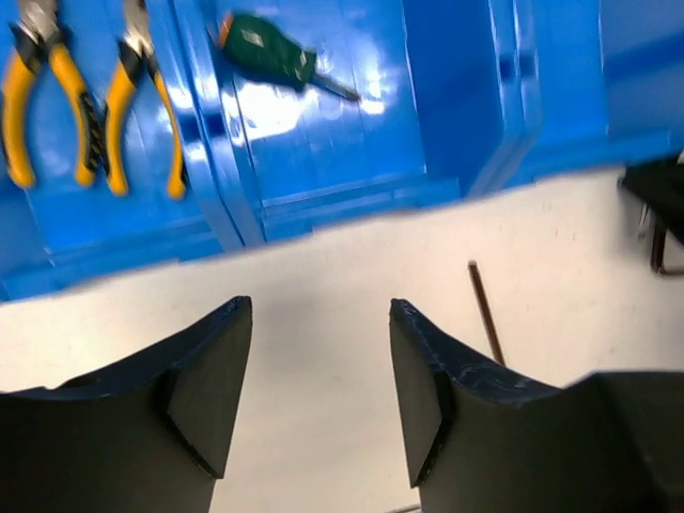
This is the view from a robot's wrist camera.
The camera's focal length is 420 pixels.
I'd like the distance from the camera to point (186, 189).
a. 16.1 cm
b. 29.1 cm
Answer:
b
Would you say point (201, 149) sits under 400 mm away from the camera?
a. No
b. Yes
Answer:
b
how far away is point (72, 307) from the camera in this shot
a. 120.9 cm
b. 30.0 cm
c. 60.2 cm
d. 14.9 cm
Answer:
b
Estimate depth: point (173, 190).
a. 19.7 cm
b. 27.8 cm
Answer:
b
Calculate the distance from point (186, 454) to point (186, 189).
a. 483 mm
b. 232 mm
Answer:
b
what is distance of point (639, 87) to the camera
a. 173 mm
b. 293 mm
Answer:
b
